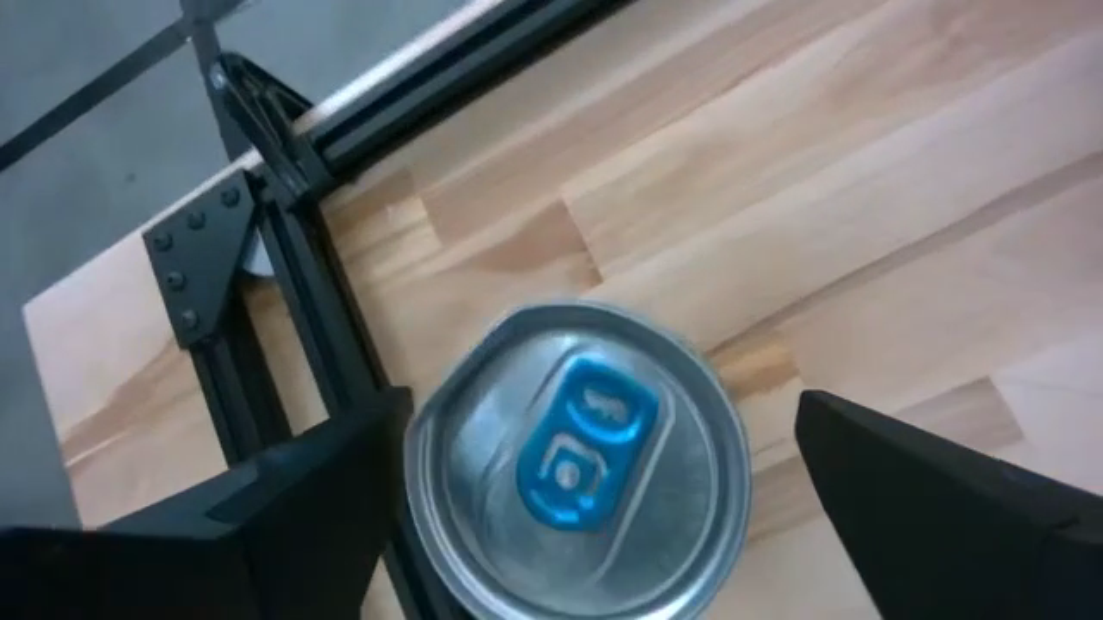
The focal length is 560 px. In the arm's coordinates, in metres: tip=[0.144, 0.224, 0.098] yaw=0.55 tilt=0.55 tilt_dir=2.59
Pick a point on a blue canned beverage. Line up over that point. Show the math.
Blue canned beverage: pixel (578, 464)
Spot straight below the gripper: (607, 412)
Error right in the picture ≈ 0.001 m
Error up in the picture ≈ -0.006 m
Picture right, in the arm's axes = (cos(yaw), sin(yaw)) = (cos(0.55), sin(0.55)) = (0.853, 0.523)
Picture up, in the arm's axes = (-sin(yaw), cos(yaw)) = (-0.523, 0.853)
Move = error right × picture right + error up × picture up = 0.001 × (0.853, 0.523) + (-0.006) × (-0.523, 0.853) = (0.004, -0.005) m
New position = tip + move = (0.144, 0.224) + (0.004, -0.005) = (0.148, 0.219) m
Distance to move = √(0.004² + (-0.005)²) = 0.006 m
Already lined up (within 0.02 m)? 0.006 < 0.02, so yes
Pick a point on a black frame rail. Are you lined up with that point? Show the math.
Black frame rail: pixel (311, 295)
Spot straight below the gripper: (607, 412)
Error right in the picture ≈ -0.142 m
Error up in the picture ≈ 0.044 m
Picture right, in the arm's axes = (cos(yaw), sin(yaw)) = (cos(0.55), sin(0.55)) = (0.853, 0.523)
Picture up, in the arm's axes = (-sin(yaw), cos(yaw)) = (-0.523, 0.853)
Move = error right × picture right + error up × picture up = -0.142 × (0.853, 0.523) + 0.044 × (-0.523, 0.853) = (-0.144, -0.037) m
New position = tip + move = (0.144, 0.224) + (-0.144, -0.037) = (0.000, 0.187) m
Distance to move = √((-0.144)² + (-0.037)²) = 0.149 m
Lined up (within 0.02 m)? 0.149 ≥ 0.02, so no
